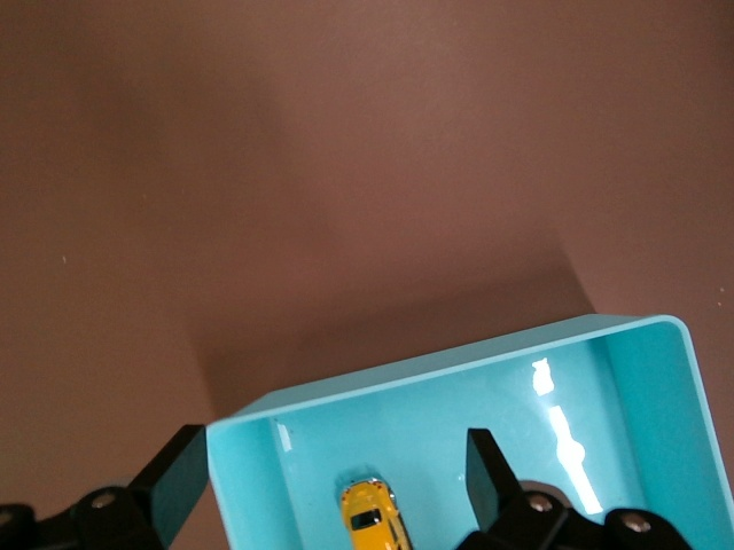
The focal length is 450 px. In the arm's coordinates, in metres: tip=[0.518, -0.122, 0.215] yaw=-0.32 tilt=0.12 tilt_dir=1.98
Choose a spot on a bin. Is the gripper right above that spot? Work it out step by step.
Bin: pixel (642, 389)
Spot straight below the gripper: (376, 339)
Error right in the image ~ 0.203 m
Error up in the image ~ -0.032 m
Image right, in the arm's axes = (cos(yaw), sin(yaw)) = (cos(-0.32), sin(-0.32)) = (0.949, -0.315)
Image up, in the arm's axes = (-sin(yaw), cos(yaw)) = (0.315, 0.949)
Move = error right * image right + error up * image up = 0.203 * (0.949, -0.315) + (-0.032) * (0.315, 0.949) = (0.183, -0.094) m
Target = tip + move = (0.518, -0.122) + (0.183, -0.094) = (0.701, -0.216) m
Length of the move = sqrt(0.183**2 + (-0.094)**2) = 0.206 m
Lined up (within 0.02 m)? 0.206 >= 0.02, so no
